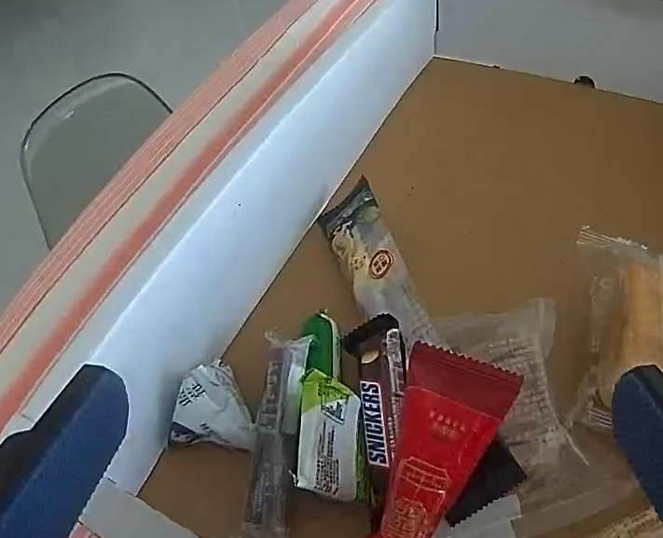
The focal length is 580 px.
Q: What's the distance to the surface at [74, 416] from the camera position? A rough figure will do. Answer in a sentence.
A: The z-distance from the camera to the surface at [74, 416] is 8 cm.
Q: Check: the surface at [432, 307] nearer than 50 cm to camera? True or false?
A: True.
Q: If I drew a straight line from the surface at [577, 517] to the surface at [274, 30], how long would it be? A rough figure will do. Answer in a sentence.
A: The distance from the surface at [577, 517] to the surface at [274, 30] is 49 cm.
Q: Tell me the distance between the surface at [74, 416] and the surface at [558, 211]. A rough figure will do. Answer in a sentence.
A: The Euclidean distance from the surface at [74, 416] to the surface at [558, 211] measures 32 cm.
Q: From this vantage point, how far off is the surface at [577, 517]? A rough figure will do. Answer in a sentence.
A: The range from the camera to the surface at [577, 517] is 20 cm.
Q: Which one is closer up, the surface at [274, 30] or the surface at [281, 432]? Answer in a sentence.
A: Out of the surface at [274, 30] and the surface at [281, 432], closest to the camera is the surface at [281, 432].
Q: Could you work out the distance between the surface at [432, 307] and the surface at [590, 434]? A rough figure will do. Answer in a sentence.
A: Going straight from the surface at [432, 307] to the surface at [590, 434] covers 12 cm.
